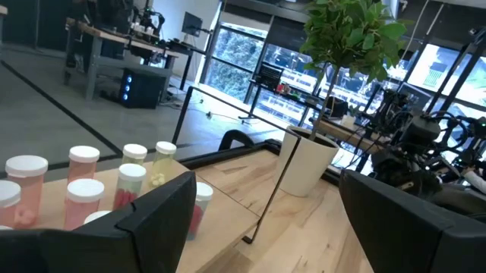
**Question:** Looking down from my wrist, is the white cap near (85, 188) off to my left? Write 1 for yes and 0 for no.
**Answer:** 1

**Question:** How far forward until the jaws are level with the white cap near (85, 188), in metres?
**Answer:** Only counting the approach direction, the white cap near (85, 188) is forward of the fingertip plane by 0.080 metres.

